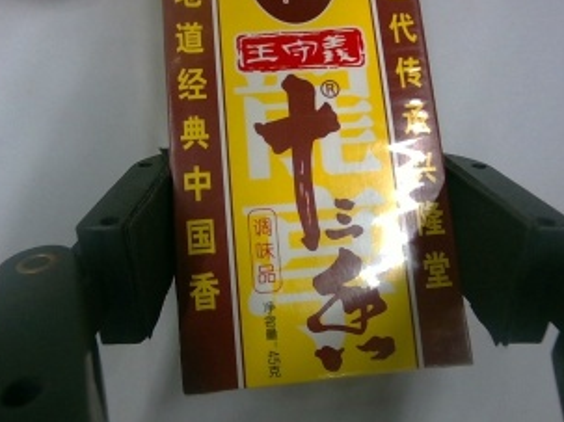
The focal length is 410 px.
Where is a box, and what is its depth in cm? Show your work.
Pixel: (321, 298)
Endpoints: (175, 186), (442, 161)
Span in pixels = sqrt((442 - 175)**2 + (186 - 161)**2) = 268 px
Real span ~ 5.4 cm
Distance from the camera = focal length * real span / span in pixels = 410 * 5.4 / 268 = 8.3 cm
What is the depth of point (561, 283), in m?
0.06
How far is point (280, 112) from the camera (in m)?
0.08
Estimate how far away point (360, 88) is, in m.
0.09
